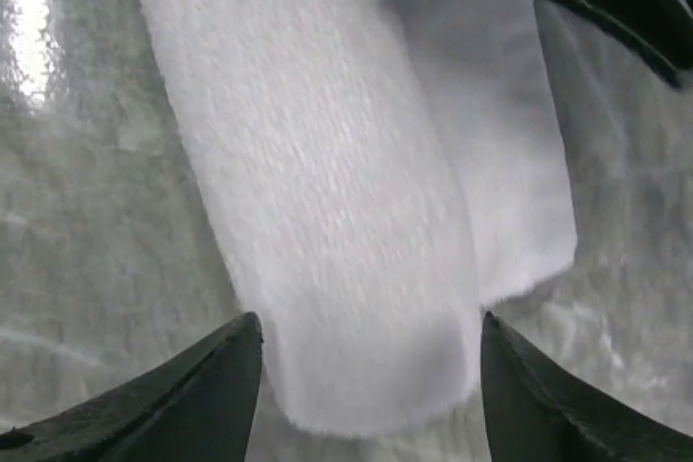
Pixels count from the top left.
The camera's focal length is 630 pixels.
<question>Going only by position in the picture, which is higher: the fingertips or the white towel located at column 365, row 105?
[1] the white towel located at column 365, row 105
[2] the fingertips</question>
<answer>[1]</answer>
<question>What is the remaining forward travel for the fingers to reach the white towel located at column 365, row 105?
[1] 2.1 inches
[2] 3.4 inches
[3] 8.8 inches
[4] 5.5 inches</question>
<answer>[1]</answer>
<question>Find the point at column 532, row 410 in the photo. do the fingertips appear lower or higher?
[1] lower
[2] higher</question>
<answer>[2]</answer>
